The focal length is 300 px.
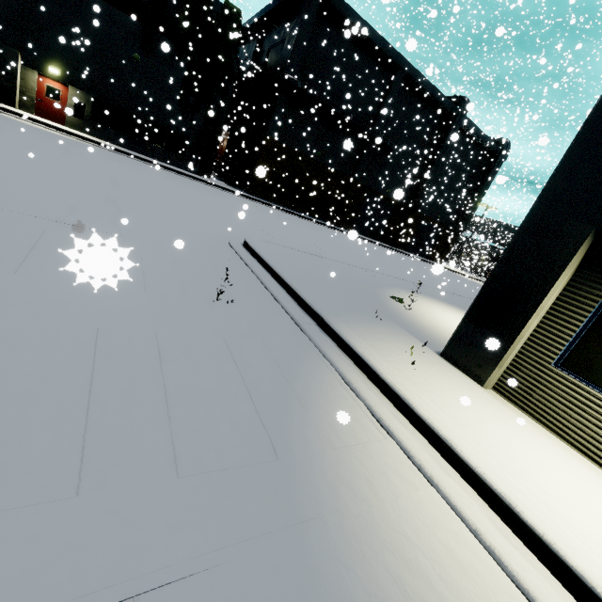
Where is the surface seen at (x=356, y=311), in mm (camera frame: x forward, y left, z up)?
(6430, -1196, -231)

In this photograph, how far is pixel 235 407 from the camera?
9.64 ft

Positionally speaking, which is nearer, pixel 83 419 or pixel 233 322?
pixel 83 419

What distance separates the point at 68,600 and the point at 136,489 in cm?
57

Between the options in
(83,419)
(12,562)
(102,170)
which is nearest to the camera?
(12,562)

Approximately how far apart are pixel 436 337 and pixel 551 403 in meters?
2.65

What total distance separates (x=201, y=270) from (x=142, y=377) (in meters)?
3.43

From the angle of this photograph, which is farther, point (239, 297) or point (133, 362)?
point (239, 297)

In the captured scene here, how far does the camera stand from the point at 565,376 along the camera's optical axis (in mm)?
4477

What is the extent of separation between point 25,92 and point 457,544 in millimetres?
27679

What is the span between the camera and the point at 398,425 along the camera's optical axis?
11.6ft

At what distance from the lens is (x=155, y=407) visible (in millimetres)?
2584

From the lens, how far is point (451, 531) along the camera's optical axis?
2561 millimetres

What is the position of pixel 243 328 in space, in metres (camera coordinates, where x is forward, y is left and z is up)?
(4.44, 0.85, -0.41)

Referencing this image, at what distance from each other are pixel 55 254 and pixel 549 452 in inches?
287

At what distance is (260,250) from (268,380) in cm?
515

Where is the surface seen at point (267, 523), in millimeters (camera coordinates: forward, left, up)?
(2057, 228, -1520)

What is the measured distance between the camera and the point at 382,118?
29.0 m

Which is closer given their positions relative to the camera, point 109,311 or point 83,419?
point 83,419

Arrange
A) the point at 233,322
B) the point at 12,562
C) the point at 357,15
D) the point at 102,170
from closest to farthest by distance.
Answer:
the point at 12,562 → the point at 233,322 → the point at 102,170 → the point at 357,15

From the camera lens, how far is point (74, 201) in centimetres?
692

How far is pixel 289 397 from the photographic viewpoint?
3.39 meters

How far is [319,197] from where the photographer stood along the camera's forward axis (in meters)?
30.4
